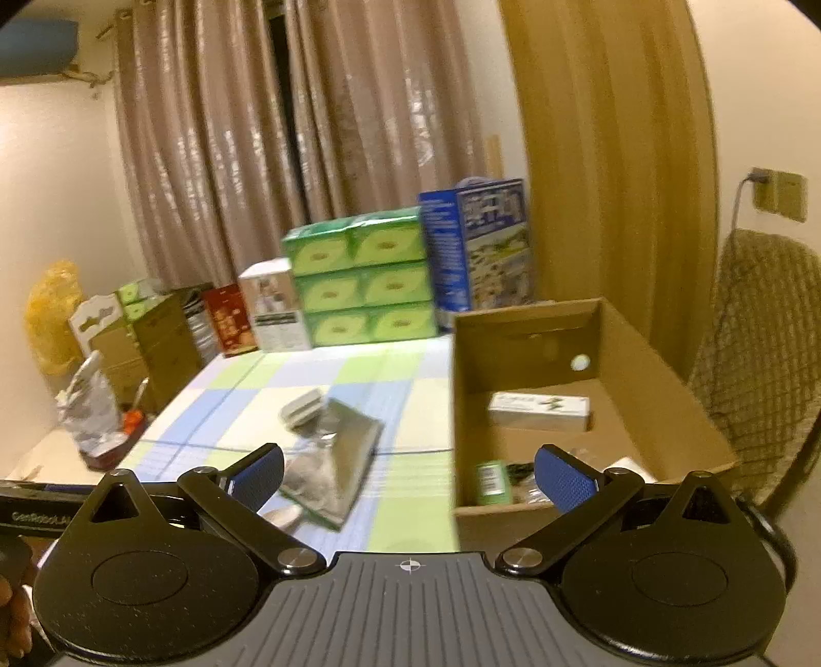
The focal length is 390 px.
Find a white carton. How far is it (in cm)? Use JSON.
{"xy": [538, 411], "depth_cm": 46.2}
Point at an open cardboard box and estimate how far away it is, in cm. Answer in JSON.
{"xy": [662, 390], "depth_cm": 32.1}
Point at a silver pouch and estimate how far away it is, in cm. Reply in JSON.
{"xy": [334, 462], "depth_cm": 42.1}
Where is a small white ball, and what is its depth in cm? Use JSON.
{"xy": [579, 363], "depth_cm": 53.2}
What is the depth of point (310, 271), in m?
0.721
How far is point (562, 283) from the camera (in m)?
0.813
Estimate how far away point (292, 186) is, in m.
1.514
